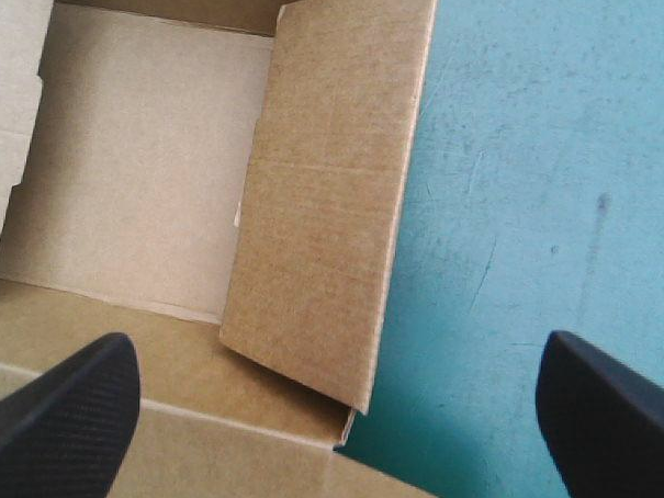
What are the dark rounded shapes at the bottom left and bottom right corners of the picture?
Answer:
The gripper's fingers
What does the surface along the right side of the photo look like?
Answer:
Blue-green with scuffs and marks
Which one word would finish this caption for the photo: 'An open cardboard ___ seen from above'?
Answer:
Box
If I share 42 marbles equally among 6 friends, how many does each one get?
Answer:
Each friend gets 7 marbles.
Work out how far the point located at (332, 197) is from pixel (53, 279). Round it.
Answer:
20 centimetres
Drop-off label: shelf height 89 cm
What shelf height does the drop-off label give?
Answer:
The label gives a shelf height of 89 cm.
